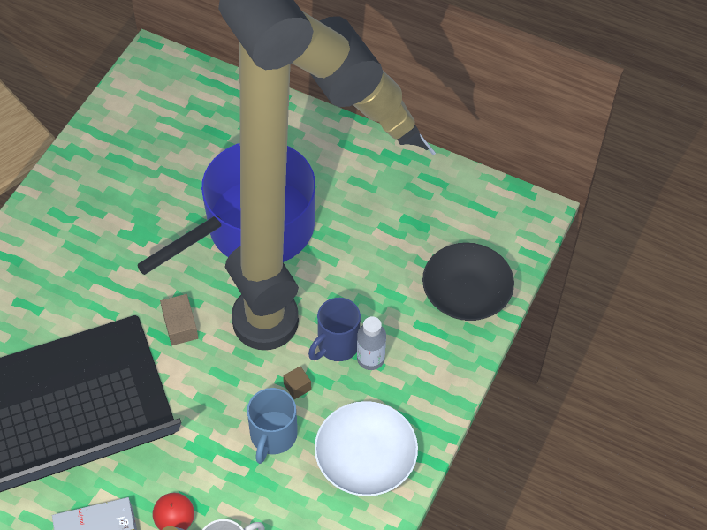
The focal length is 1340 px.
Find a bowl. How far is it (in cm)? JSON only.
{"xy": [467, 281], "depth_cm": 239.0}
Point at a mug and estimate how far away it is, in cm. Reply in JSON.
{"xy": [337, 330], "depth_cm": 233.3}
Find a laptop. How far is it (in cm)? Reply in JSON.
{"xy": [79, 402], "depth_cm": 224.5}
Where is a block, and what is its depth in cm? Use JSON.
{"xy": [297, 382], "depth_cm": 224.5}
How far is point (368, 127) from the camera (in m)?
2.578
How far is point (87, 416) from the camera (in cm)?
223.1
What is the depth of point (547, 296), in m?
2.785
